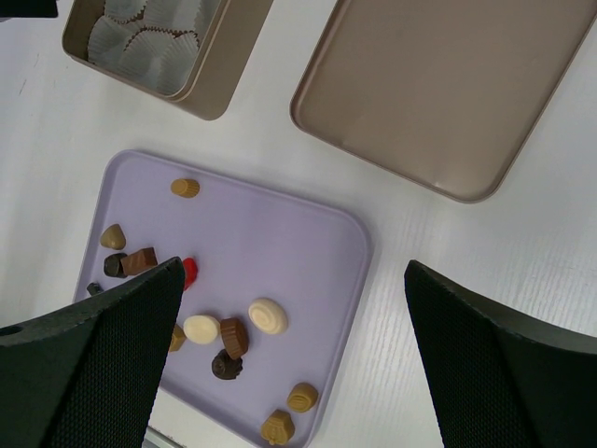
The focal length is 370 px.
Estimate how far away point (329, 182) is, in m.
0.319
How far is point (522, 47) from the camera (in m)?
0.268
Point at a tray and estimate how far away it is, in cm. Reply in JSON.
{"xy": [259, 242], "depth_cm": 33.9}
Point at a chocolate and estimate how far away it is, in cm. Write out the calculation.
Location: (227, 368)
Edges: (214, 360), (239, 373)
Size in the image = √((239 - 214)² + (373 - 360)²) = 28 px
Real size ≈ 2.7 cm
Distance from the camera = focal length · real size / size in the image = 370 · 2.7 / 28 = 35.7 cm
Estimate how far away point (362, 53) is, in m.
0.314
